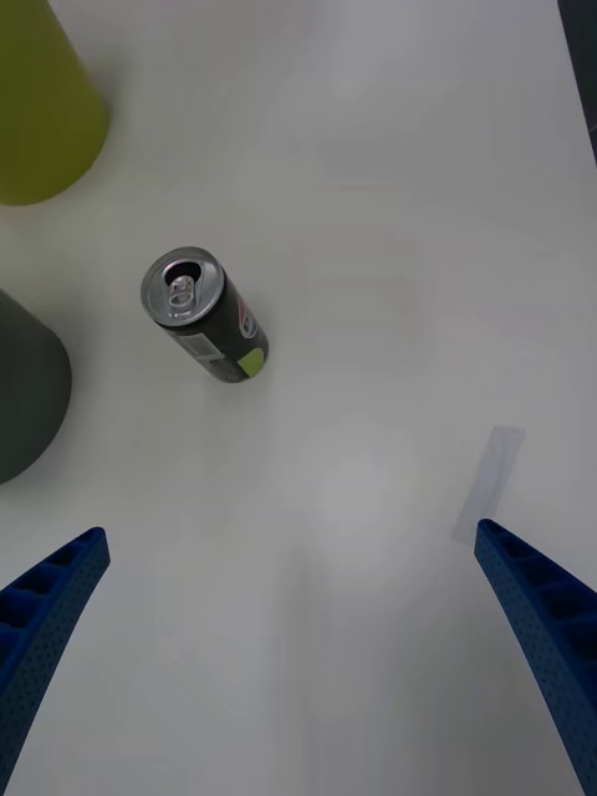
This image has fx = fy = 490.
the small can located at (192, 296) width (real)	1.9 inches
measured depth of the small can located at (192, 296)	11.2 inches
